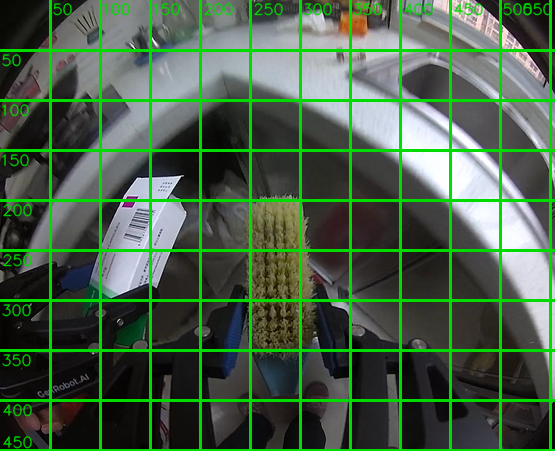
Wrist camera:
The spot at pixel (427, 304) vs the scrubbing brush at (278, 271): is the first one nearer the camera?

no

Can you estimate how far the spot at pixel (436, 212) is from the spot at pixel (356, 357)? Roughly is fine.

14cm

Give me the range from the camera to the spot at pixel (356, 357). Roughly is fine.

7cm

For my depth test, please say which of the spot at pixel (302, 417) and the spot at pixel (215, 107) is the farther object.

the spot at pixel (302, 417)

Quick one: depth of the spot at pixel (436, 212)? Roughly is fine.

14cm

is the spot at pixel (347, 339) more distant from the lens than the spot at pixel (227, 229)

no

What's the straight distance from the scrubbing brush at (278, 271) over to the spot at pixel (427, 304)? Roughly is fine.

32cm

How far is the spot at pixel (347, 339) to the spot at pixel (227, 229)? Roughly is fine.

74cm

